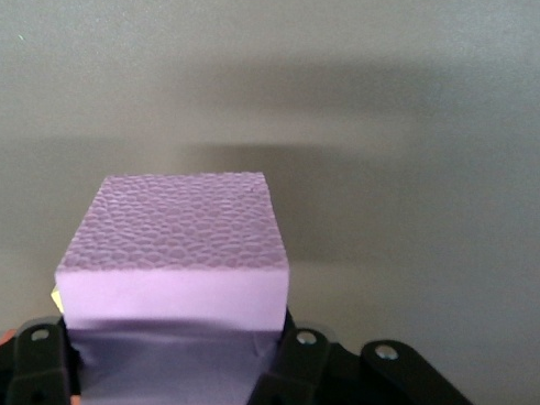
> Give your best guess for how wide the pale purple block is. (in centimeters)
5.8 centimetres
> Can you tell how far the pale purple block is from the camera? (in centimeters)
11.2 centimetres
